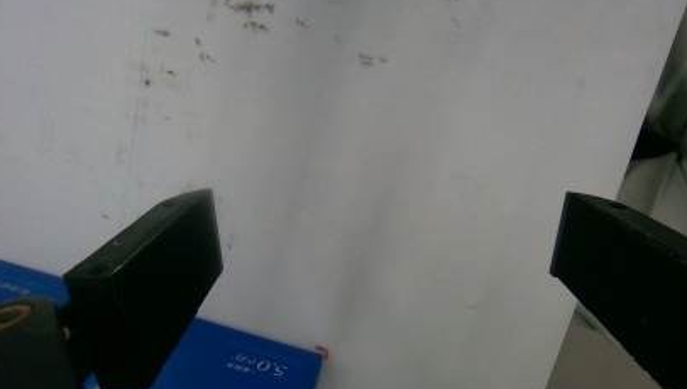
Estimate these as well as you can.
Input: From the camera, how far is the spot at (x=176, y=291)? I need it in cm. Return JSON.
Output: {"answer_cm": 7.9}
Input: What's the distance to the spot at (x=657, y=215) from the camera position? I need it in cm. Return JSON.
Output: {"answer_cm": 32.7}
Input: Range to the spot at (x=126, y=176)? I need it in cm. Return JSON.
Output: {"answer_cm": 23.9}
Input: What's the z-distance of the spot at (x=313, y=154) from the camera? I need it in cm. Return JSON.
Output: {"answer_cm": 22.5}
